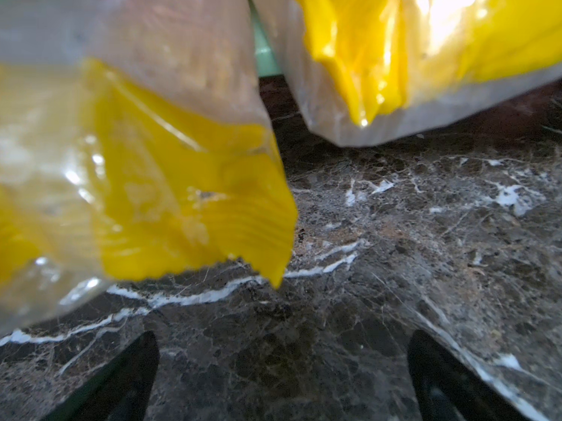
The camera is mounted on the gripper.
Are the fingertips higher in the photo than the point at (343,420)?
Yes.
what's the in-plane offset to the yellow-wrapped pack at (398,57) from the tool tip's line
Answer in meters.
Right by 0.023 m, up by 0.089 m.
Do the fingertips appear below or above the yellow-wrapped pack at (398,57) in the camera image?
Below.
